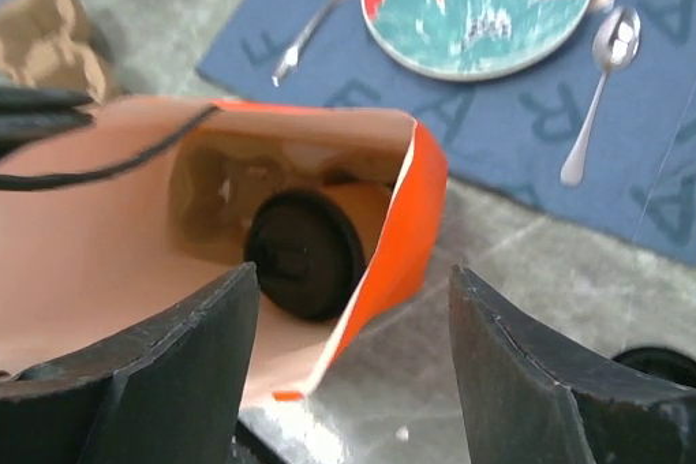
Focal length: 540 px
Give the distance from the end effector fingertips to the round black plastic lid at (661, 362). Answer in inches. No need to be exact.
13 inches

Please report the distance between the fingertips and the metal spoon at (614, 45). Answer in inches. No need to be exact.
17 inches

